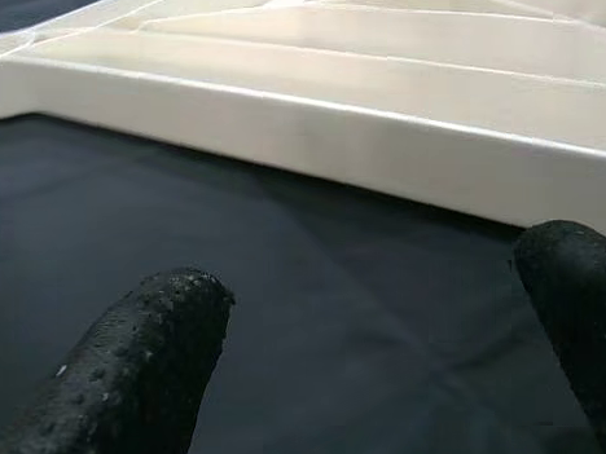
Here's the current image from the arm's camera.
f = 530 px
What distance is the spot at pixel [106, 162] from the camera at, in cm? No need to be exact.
25
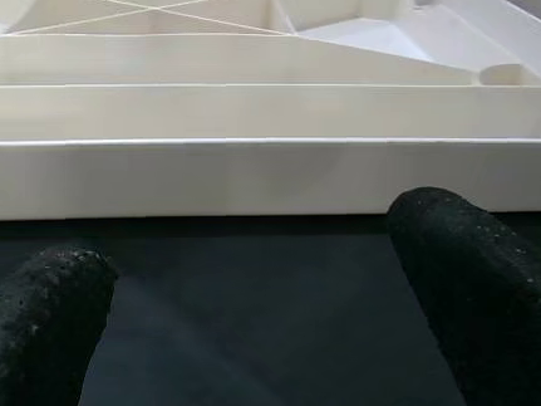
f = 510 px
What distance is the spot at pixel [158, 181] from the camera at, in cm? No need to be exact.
18
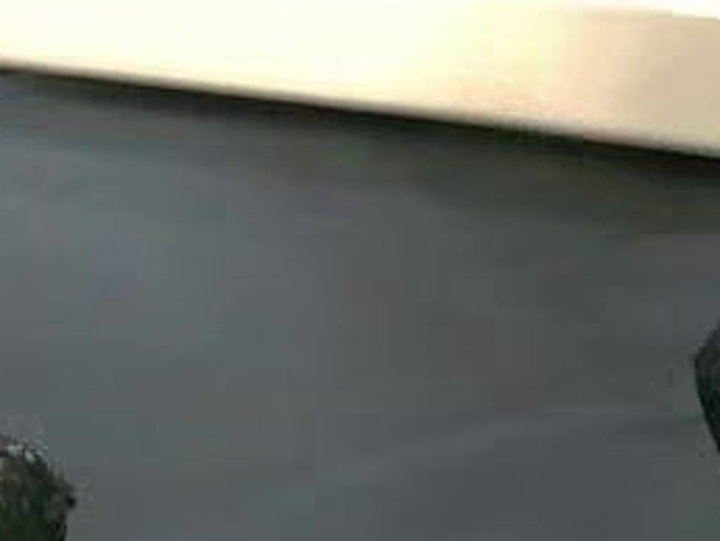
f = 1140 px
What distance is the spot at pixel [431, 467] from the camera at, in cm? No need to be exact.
21
